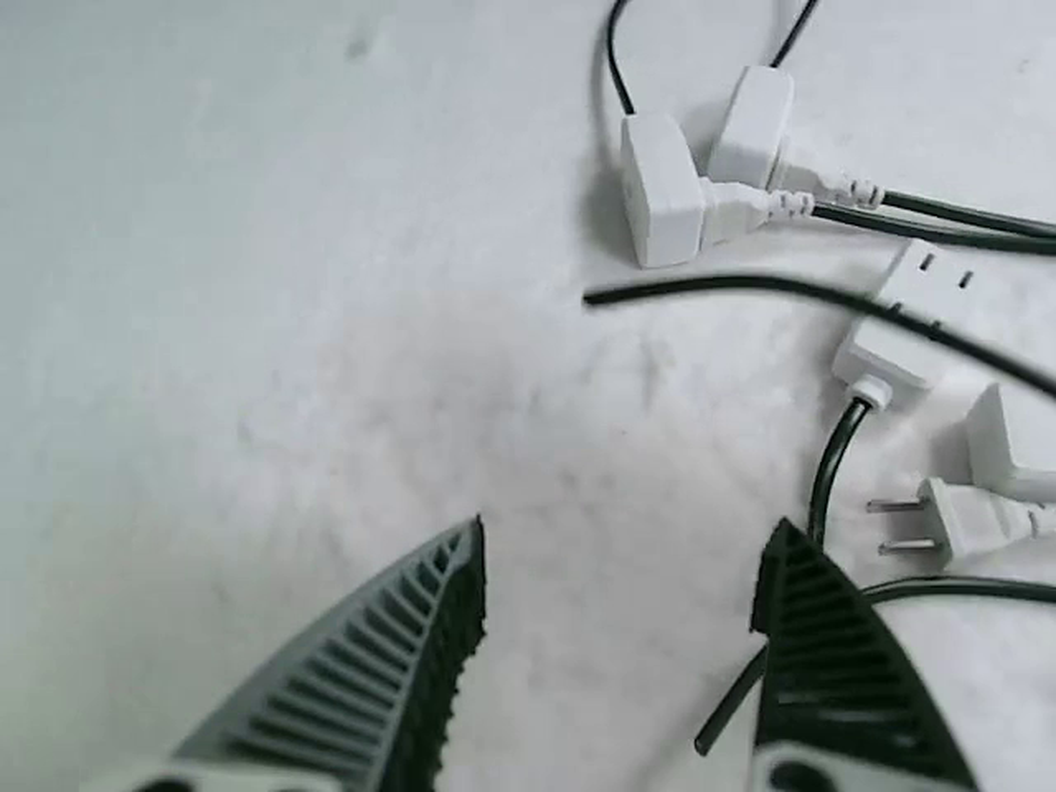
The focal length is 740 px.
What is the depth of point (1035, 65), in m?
0.293
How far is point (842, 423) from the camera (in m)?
0.218
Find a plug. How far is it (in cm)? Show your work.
Pixel: (969, 520)
Endpoints: (954, 486), (974, 554)
Apparent size = √((974 - 954)² + (554 - 486)²) = 71 px
True size ≈ 1.8 cm
Depth = focal length · true size / apparent size = 740 · 1.8 / 71 = 18.8 cm
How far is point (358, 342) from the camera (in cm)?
25.8
